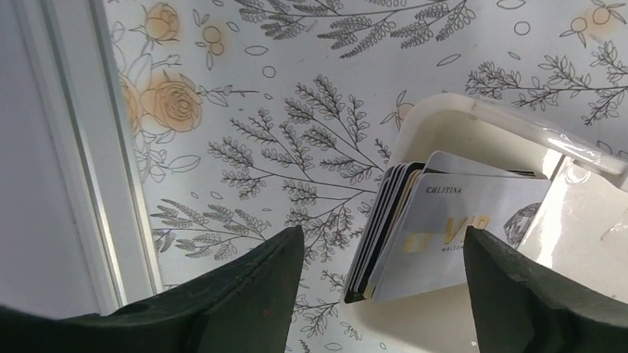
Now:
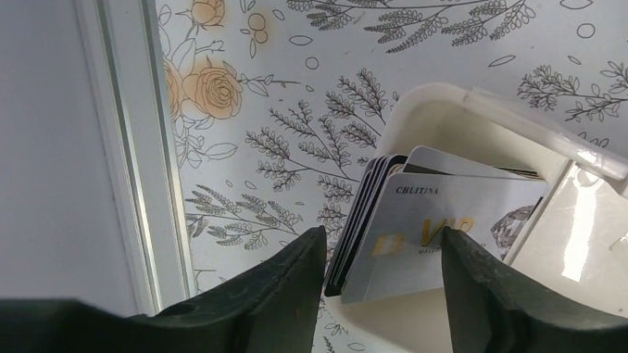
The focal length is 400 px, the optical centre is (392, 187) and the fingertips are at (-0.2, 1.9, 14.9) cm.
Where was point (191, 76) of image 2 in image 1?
[148, 91]
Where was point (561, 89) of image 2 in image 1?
[505, 83]
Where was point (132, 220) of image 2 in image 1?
[96, 241]
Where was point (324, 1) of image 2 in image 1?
[277, 11]
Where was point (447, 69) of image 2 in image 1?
[399, 71]
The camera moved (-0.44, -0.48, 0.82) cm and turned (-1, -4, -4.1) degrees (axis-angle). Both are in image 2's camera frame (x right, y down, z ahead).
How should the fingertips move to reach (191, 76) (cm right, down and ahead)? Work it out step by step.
Match in image 1: (148, 91)
Lens distortion: small
Corrected for the turn = (148, 91) rotated by (1, 4, 4.1) degrees = (191, 72)
Shift in y = 72 - 76 = -4 px, too small to triangulate
Estimated depth: about 20.1 cm
Right of the camera: about -10.2 cm
Down from the camera: about -5.7 cm
Offset = (right, down, depth) - fingertips = (-10.2, -5.7, 20.1) - (-0.2, 1.9, 14.9) = (-10.0, -7.6, 5.2) cm
Between the fingers? no
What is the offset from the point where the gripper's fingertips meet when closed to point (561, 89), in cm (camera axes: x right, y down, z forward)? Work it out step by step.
Match in image 1: (505, 83)
Lens distortion: small, but there's too little parallax to triangulate reliably
Estimated depth: about 16.3 cm
Right of the camera = (x - centre x) * depth / focal length = (561 - 392) * 16.3 / 400 = 6.9 cm
Down from the camera = (y - centre y) * depth / focal length = (89 - 187) * 16.3 / 400 = -4.0 cm
Offset = (right, down, depth) - fingertips = (6.9, -4.0, 16.3) - (-0.2, 1.9, 14.9) = (7.1, -5.9, 1.4) cm
Between the fingers? no
